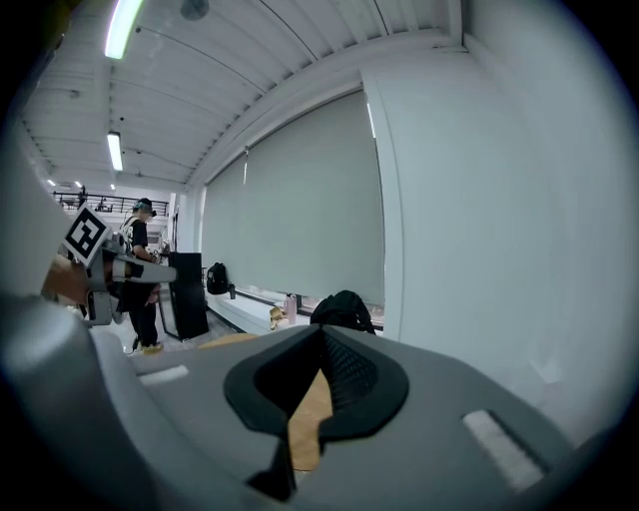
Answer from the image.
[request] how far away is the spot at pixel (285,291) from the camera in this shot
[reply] 1.47 m, roughly.
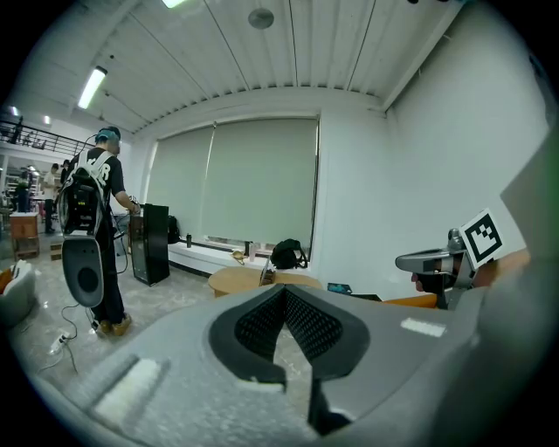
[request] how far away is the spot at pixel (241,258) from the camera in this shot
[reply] 1.72 m, roughly.
